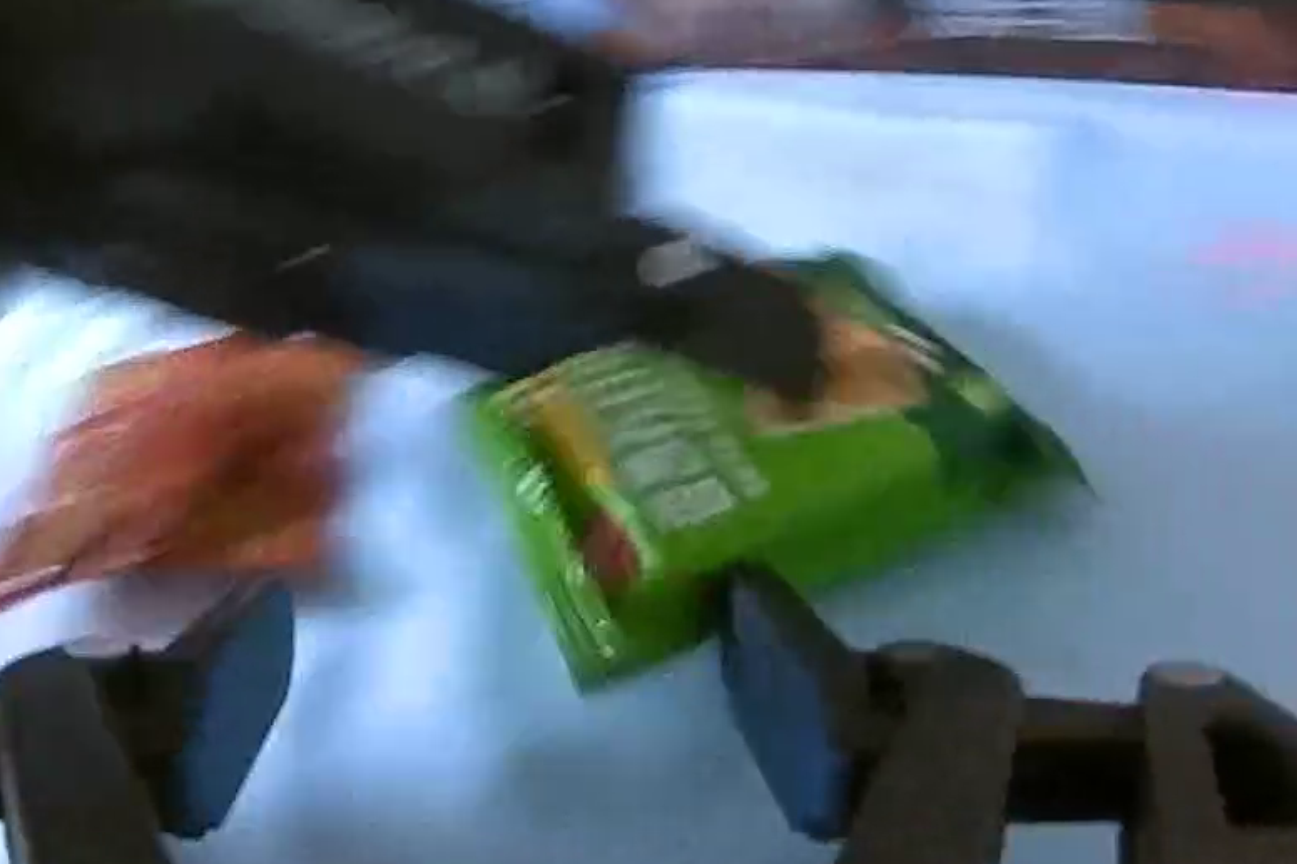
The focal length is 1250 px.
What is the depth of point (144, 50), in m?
0.105
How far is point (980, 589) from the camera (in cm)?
16.2
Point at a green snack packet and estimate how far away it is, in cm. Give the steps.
Position in the image: (645, 477)
Edges: (520, 544), (965, 357)
Span in the image = sqrt((965 - 520)^2 + (544 - 357)^2) = 483 px
Real span: about 6.9 cm
Distance = focal length * real span / span in the image = 1250 * 6.9 / 483 = 17.9 cm
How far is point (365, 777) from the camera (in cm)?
16.5
